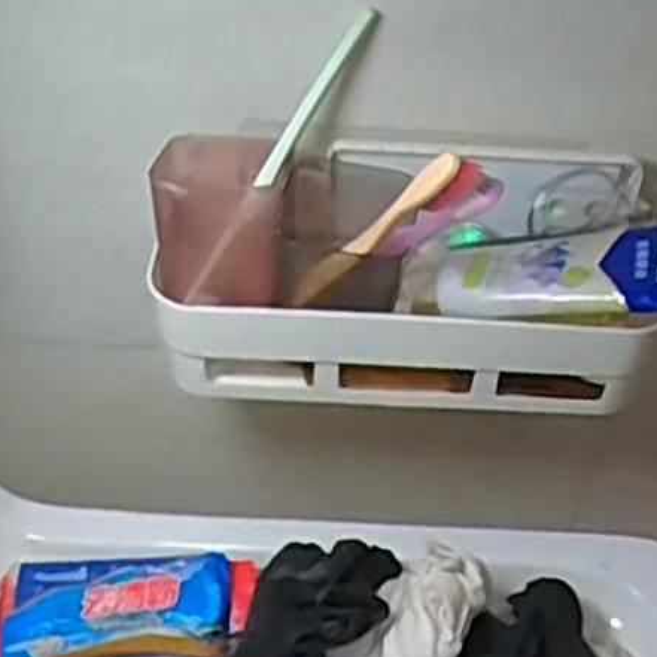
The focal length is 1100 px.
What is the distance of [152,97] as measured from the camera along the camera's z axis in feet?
1.89

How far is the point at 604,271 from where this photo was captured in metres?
0.52

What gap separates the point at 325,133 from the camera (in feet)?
1.92

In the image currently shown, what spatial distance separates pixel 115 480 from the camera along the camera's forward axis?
766mm

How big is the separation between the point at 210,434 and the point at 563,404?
27.4cm

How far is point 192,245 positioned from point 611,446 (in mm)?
347

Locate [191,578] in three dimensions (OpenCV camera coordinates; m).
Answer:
(-0.076, 0.139, 0.617)

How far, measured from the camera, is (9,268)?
0.67m

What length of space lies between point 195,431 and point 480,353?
0.894ft

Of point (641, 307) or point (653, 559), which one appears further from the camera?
point (653, 559)

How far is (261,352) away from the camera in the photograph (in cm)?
54.6

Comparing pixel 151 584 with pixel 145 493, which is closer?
pixel 151 584

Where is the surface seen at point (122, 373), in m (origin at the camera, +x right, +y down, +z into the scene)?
(-0.132, 0.029, 0.718)

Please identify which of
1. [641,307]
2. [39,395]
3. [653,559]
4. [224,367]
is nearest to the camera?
[641,307]

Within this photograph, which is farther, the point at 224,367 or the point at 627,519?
the point at 627,519

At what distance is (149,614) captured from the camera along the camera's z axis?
0.60 metres

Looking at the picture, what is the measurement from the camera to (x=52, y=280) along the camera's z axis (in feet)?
2.21

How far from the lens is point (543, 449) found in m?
0.75

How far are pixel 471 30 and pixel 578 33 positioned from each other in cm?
5.7

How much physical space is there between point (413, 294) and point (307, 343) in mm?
63

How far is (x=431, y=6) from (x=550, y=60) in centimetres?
6.7

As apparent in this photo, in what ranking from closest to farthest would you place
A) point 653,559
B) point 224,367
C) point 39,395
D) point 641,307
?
1. point 641,307
2. point 224,367
3. point 653,559
4. point 39,395

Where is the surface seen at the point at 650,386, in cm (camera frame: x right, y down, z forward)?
(20.5, 3.7, 69.4)
